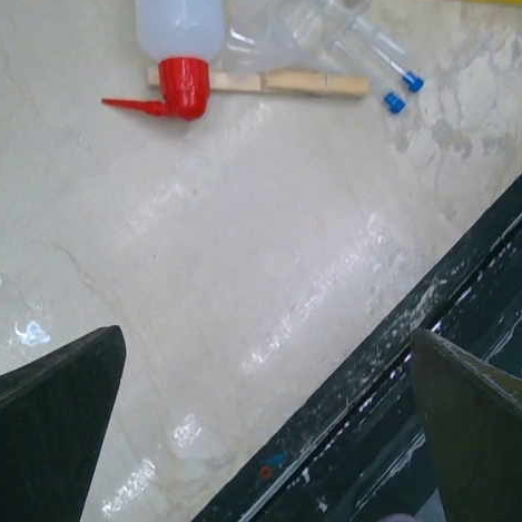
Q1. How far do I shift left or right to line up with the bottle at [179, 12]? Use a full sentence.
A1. The horizontal offset in the image from the tool tip to the bottle at [179, 12] is 0.063 m left.

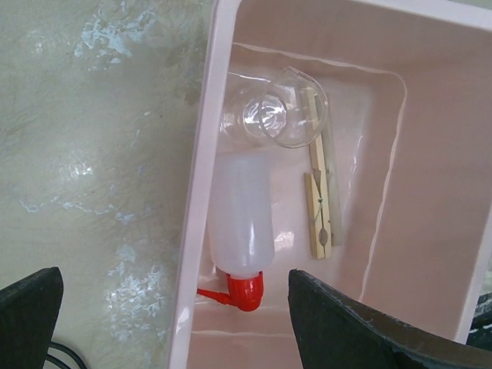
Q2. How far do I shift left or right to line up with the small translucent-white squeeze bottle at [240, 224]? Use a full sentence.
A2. The horizontal offset in the image from the tool tip to the small translucent-white squeeze bottle at [240, 224] is 0.049 m right.

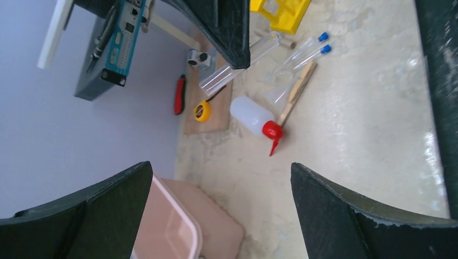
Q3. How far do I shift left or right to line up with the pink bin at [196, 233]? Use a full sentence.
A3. The horizontal offset in the image from the tool tip to the pink bin at [196, 233] is 0.055 m left.

